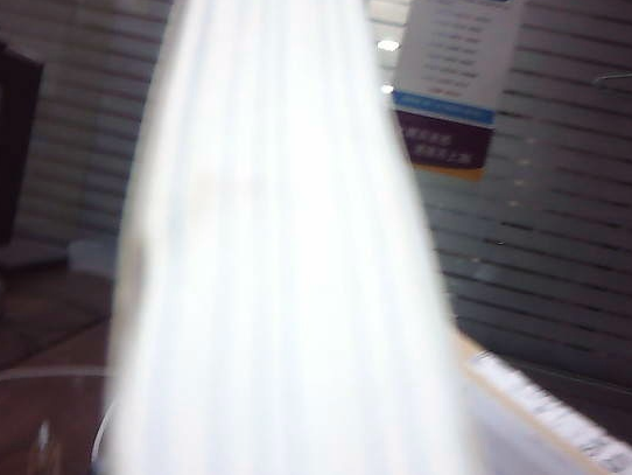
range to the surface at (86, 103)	1.60 metres.
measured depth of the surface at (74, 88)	1.60 metres.
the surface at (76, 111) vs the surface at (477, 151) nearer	The surface at (477, 151).
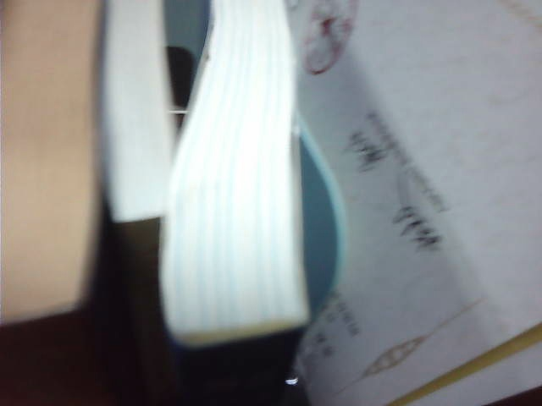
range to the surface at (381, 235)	0.15 metres.
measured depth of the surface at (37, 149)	0.07 metres.
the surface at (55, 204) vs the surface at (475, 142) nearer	The surface at (55, 204).
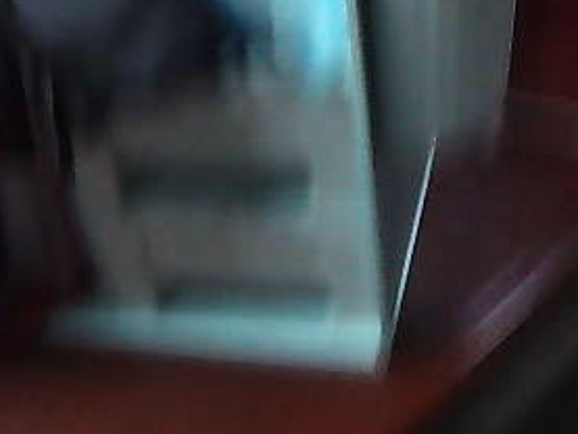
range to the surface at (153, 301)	0.39 metres.
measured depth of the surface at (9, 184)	0.38 metres.
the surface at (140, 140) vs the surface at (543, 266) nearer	The surface at (140, 140).
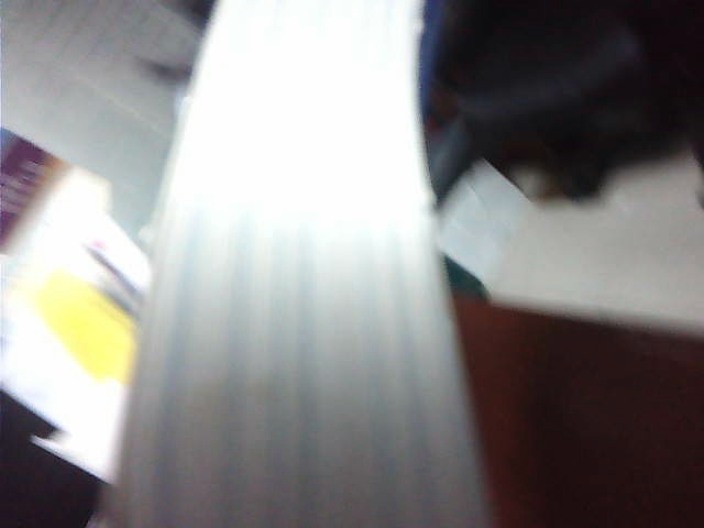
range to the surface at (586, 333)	0.36 metres.
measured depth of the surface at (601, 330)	0.36 metres.
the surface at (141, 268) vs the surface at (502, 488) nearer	The surface at (141, 268).
